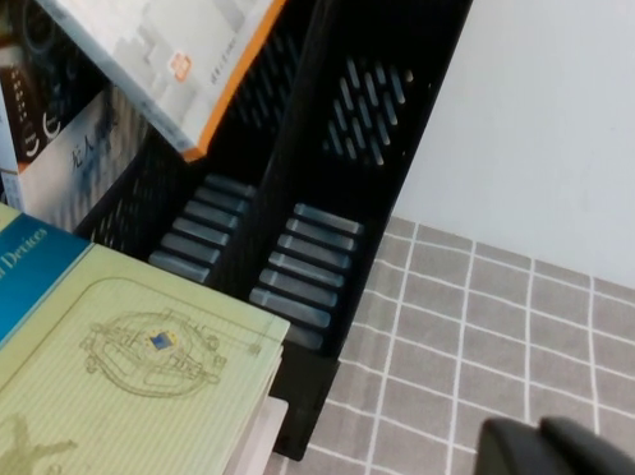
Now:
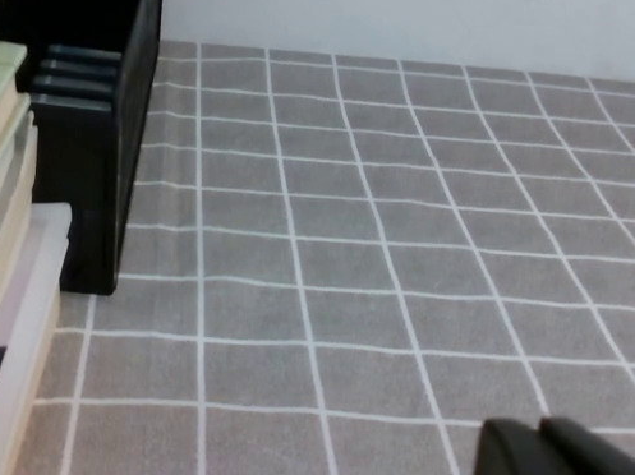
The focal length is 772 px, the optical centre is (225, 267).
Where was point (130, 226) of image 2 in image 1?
[325, 401]
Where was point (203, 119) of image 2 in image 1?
[403, 305]
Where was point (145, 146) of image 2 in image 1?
[351, 323]
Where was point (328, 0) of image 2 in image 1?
[540, 217]
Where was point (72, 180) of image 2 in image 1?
[294, 388]
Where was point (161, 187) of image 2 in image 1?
[356, 368]
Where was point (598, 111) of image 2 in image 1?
out of view
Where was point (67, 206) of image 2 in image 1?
[286, 403]
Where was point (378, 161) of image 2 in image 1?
[544, 383]
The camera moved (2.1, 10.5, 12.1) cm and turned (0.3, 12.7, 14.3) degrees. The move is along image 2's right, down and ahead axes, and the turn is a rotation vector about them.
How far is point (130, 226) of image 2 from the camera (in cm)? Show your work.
In image 1: (325, 401)
Lens distortion: small
Corrected for the turn = (325, 401) rotated by (-0.3, -12.7, -14.3) degrees = (185, 397)
Disparity in y = 397 - 226 = 171 px
Pixels from centre = 397 - 267 = 130 px
Depth = (focal length * move down - pixels from centre * move ahead) / disparity = (772 * 10.5 - 130 * 12.1) / 171 = (8106 - 1573) / 171 = 6533 / 171 = 38.2 cm
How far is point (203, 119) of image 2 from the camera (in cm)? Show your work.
In image 1: (403, 305)
Lens distortion: small
Corrected for the turn = (403, 305) rotated by (-0.3, -12.7, -14.3) degrees = (235, 285)
Disparity in y = 285 - 119 = 166 px
Pixels from centre = 285 - 267 = 18 px
Depth = (focal length * move down - pixels from centre * move ahead) / disparity = (772 * 10.5 - 18 * 12.1) / 166 = (8106 - 217.8) / 166 = 7888.2 / 166 = 47.5 cm
